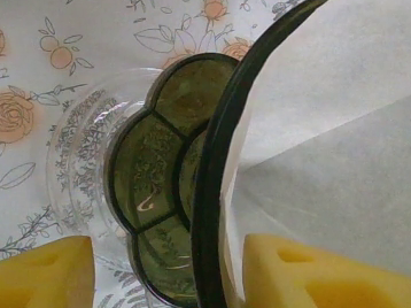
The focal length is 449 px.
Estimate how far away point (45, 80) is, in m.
0.241
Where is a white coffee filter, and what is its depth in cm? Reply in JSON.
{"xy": [386, 125], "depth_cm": 13.2}
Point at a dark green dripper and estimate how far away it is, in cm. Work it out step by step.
Pixel: (154, 160)
Edges: (142, 285), (179, 60)
Size in the image = sqrt((179 - 142)**2 + (285 - 60)**2) = 228 px
Real size ~ 7.8 cm
Distance = focal length * real size / size in the image = 449 * 7.8 / 228 = 15.4 cm
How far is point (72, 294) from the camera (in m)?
0.076
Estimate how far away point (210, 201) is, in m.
0.086
